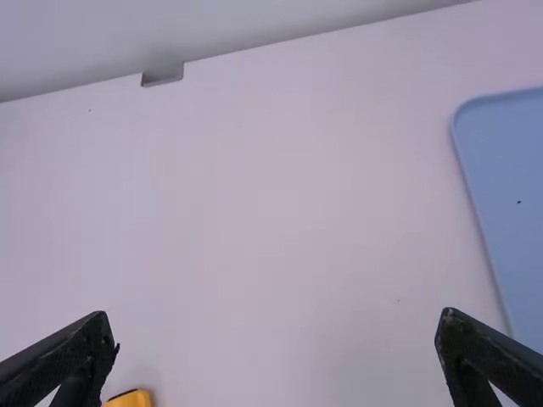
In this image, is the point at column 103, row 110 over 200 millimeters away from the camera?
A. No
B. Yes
B
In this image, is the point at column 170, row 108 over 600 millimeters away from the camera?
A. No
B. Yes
A
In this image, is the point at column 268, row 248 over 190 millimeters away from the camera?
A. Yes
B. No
A
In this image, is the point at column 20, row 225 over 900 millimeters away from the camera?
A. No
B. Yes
A
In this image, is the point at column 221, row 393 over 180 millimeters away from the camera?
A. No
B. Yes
B
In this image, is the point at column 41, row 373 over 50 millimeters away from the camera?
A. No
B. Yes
B
